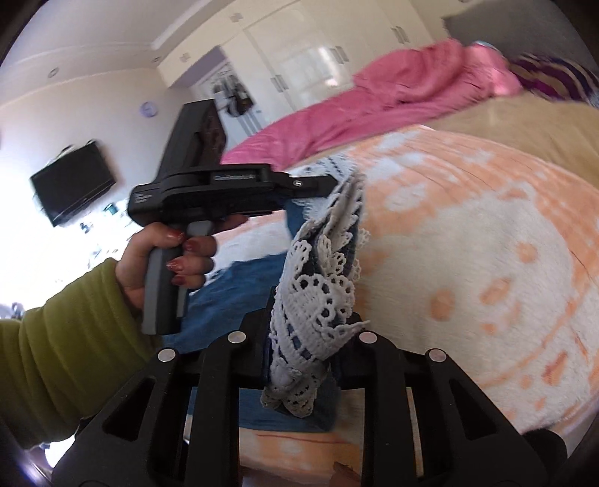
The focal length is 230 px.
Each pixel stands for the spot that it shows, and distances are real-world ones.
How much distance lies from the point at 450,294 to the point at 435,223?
0.10 metres

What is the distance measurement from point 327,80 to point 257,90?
87.2 centimetres

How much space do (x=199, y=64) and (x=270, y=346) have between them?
11.964ft

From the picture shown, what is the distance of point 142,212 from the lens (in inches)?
5.59

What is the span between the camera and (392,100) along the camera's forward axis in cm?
65.4

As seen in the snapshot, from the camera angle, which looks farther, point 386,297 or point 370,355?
point 386,297

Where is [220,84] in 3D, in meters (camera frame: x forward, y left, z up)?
(2.854, 1.232, 2.419)

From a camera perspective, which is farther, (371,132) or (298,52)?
(298,52)

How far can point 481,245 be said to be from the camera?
157 millimetres

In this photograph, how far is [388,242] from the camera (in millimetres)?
239

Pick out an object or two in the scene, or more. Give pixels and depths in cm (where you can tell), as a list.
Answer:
- wardrobe (318, 49): 199.3 cm
- lace hem (315, 315)
- pants (232, 292): 29.2 cm

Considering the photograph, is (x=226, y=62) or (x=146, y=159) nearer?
(x=146, y=159)

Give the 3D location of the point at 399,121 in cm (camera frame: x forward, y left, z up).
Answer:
(64.7, -33.6, 39.5)

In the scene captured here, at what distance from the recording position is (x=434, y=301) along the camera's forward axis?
0.15m

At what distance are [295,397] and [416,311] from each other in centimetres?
11.5

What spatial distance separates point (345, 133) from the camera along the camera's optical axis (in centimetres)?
77.4

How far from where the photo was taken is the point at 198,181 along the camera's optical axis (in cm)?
14.0

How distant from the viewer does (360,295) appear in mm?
197
